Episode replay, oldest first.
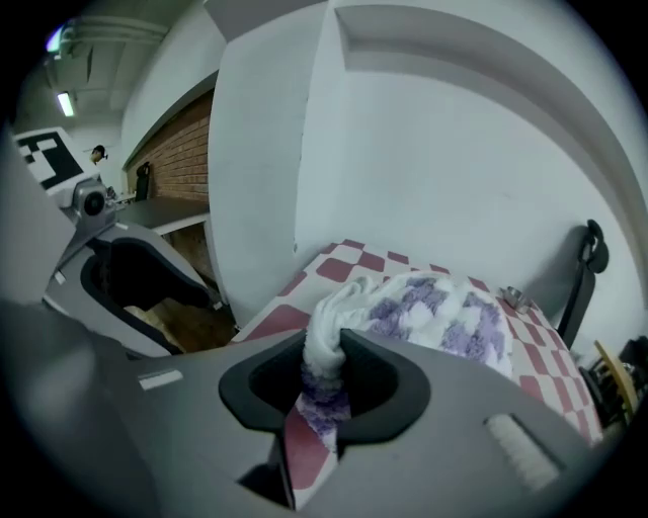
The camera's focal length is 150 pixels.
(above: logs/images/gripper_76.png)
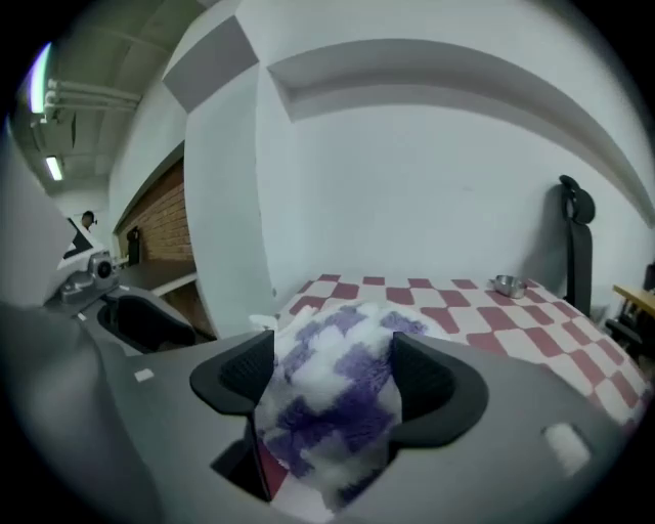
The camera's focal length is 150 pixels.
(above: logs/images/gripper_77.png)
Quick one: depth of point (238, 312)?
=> 51.4 cm.
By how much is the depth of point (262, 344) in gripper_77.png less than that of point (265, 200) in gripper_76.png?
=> 31.2 cm.
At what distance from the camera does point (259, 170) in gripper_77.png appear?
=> 35.1 cm.
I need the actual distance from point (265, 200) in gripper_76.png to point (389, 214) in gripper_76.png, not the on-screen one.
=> 36.6 cm.
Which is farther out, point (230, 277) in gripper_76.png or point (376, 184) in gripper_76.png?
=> Point (230, 277) in gripper_76.png.
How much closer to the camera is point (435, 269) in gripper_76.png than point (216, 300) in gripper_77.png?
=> 15.8 cm.
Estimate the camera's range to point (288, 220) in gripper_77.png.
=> 47.6 cm.
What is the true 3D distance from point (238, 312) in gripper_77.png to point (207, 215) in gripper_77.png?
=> 36.4 cm.
